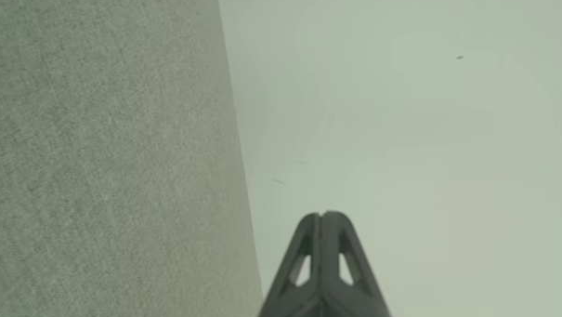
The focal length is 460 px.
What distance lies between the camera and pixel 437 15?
45.0cm

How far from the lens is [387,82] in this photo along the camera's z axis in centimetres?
47.4

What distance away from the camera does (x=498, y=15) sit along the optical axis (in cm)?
44.0

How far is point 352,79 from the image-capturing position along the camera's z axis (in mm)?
484

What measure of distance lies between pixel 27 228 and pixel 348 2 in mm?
375

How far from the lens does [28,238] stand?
0.185m

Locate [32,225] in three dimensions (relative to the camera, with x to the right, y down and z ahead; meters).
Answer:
(-0.101, 0.028, 0.188)

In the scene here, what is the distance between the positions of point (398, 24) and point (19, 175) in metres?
0.379

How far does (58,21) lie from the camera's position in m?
0.211

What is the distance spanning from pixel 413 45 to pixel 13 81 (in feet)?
1.228

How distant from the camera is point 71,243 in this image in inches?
8.19

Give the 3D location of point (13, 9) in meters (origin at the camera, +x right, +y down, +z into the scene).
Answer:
(-0.103, -0.057, 0.186)

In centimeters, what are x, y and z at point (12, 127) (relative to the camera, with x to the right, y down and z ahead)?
(-10.3, -1.1, 18.2)

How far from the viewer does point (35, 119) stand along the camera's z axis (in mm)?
194

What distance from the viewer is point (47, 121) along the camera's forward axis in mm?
200
